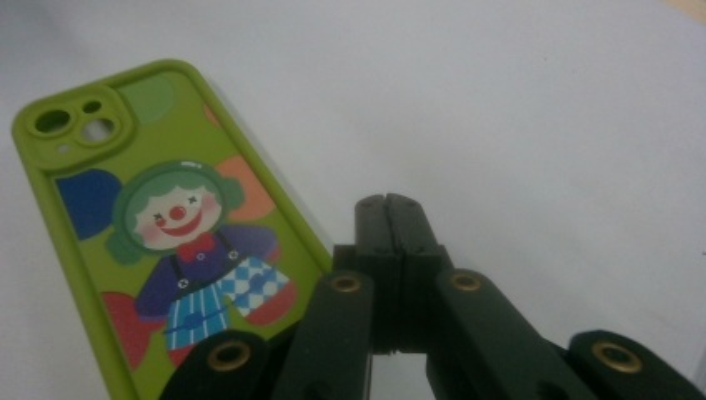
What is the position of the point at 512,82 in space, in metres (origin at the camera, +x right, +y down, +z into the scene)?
(0.089, -0.067, 0.201)

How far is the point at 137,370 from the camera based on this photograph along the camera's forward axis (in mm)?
107

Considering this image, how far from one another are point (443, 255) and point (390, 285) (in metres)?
0.01

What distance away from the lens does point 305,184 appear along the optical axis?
0.15 m

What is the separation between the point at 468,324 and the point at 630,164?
0.573 ft

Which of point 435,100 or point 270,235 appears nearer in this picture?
point 270,235

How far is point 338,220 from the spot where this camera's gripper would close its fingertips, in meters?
0.04

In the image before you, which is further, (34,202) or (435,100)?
(435,100)

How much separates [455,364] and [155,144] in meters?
0.14

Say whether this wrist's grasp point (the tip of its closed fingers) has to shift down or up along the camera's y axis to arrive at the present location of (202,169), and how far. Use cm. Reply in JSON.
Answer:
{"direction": "up", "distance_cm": 2.1}

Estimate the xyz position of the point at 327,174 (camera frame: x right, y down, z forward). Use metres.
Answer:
(-0.011, -0.012, 0.159)

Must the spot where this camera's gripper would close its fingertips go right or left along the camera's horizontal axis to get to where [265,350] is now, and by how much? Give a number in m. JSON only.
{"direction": "left", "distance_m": 0.023}

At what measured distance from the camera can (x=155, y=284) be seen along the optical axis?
0.389 feet

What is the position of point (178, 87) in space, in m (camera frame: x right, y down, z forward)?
(-0.078, -0.051, 0.162)

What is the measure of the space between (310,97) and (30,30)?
0.481 ft

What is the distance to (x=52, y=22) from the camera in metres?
0.19

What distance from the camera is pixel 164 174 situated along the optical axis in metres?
0.14

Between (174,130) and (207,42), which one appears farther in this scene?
(207,42)

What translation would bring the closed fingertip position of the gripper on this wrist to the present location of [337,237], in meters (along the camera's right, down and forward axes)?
(-0.015, 0.006, 0.032)

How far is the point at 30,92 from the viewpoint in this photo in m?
0.16

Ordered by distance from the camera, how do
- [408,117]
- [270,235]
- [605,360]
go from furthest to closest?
[408,117], [270,235], [605,360]

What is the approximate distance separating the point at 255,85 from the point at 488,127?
0.12 m

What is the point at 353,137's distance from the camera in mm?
170

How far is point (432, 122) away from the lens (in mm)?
180

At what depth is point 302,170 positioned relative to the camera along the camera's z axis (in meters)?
0.16

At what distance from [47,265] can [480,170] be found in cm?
17.7

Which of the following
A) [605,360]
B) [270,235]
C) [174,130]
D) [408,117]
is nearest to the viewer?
[605,360]
